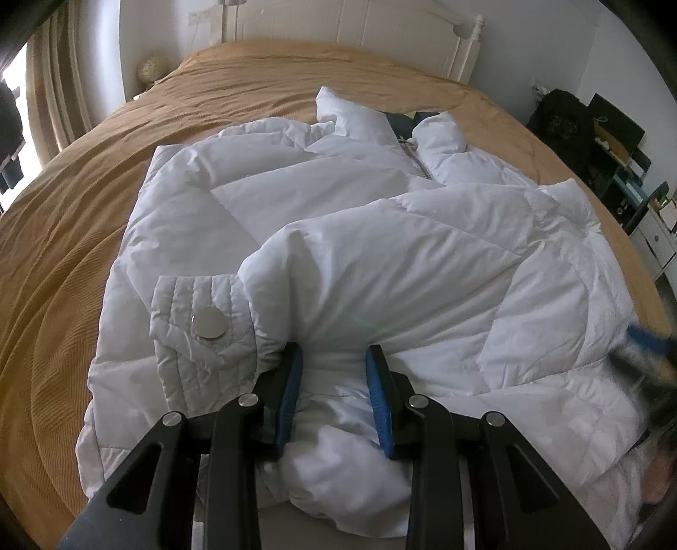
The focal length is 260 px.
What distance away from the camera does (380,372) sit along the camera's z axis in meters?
0.092

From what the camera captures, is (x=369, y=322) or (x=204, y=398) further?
(x=369, y=322)

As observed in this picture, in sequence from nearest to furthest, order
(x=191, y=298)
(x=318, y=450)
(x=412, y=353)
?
(x=318, y=450) < (x=191, y=298) < (x=412, y=353)

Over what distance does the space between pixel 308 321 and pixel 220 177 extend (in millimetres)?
116

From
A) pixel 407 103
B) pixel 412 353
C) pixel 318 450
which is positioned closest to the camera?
pixel 318 450

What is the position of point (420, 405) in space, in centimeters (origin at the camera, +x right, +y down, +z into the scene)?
(2.6, 3.7, 7.0)

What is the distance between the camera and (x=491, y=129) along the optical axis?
21.90 inches

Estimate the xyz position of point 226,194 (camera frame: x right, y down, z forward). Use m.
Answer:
(-0.067, -0.055, 0.146)

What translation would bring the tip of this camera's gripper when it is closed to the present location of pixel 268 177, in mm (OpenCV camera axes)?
(-43, -103, 24)

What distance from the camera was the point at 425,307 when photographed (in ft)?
0.394

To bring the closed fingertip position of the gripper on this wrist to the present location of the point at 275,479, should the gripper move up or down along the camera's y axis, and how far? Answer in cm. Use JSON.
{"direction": "down", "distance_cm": 2.9}

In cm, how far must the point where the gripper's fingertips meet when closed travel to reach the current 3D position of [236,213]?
9.6

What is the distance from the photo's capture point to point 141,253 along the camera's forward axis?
0.113 meters

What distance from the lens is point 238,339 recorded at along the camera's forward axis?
9.3 centimetres

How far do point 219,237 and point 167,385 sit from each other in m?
0.082

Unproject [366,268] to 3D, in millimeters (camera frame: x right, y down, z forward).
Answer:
(13, -6, 112)

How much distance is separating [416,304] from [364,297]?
27 millimetres

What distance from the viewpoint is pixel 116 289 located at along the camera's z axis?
0.333ft

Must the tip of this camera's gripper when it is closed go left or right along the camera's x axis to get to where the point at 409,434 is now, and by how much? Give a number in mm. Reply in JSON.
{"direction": "right", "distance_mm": 22}

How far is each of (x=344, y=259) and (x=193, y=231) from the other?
0.085 metres

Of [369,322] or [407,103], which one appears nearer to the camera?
[369,322]

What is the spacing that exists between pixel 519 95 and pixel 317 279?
2.145m

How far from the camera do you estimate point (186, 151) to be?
15.7cm

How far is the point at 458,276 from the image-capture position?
121 millimetres

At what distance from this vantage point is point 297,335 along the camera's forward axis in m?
0.108

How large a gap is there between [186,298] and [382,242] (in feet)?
0.289
